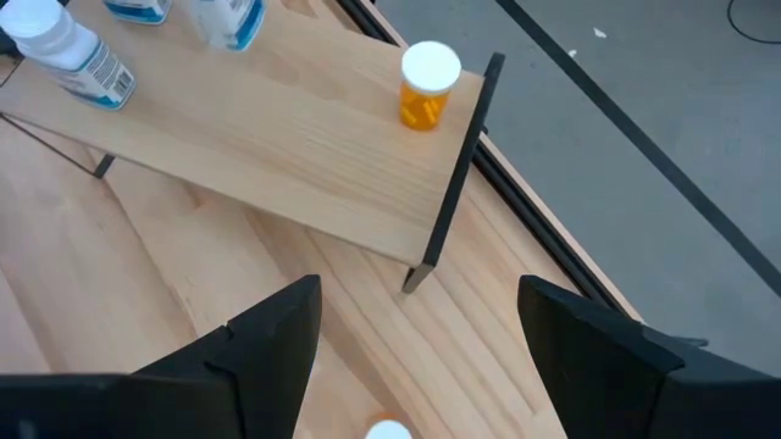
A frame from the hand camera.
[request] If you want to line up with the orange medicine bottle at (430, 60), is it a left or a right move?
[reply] For the orange medicine bottle at (430, 60), it's right.
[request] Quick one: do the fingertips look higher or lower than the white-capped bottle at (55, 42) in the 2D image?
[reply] In the 2D image, the fingertips appear lower than the white-capped bottle at (55, 42).
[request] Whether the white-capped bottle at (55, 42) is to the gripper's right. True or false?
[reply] false
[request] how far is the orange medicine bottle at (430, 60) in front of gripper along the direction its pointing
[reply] 9.0 inches along the approach axis.
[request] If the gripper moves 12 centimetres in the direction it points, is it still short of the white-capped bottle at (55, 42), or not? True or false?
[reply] true
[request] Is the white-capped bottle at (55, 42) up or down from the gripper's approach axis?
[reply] Go up.
